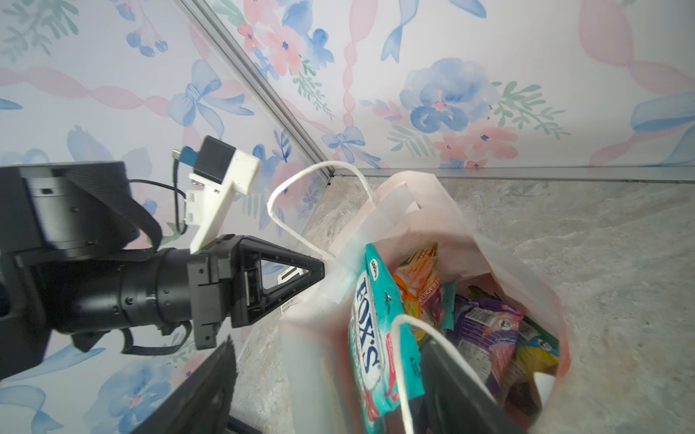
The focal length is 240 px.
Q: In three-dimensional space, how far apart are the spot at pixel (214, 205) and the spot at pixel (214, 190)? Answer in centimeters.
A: Estimated: 1.6 centimeters.
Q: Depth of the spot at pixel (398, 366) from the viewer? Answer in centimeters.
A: Approximately 15.3 centimeters.
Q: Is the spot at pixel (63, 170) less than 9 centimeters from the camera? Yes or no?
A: No.
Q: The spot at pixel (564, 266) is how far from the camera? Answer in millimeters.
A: Roughly 335 millimeters from the viewpoint.
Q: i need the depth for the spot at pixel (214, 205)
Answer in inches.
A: Close to 7.7 inches.
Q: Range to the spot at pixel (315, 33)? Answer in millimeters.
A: Close to 442 millimeters.
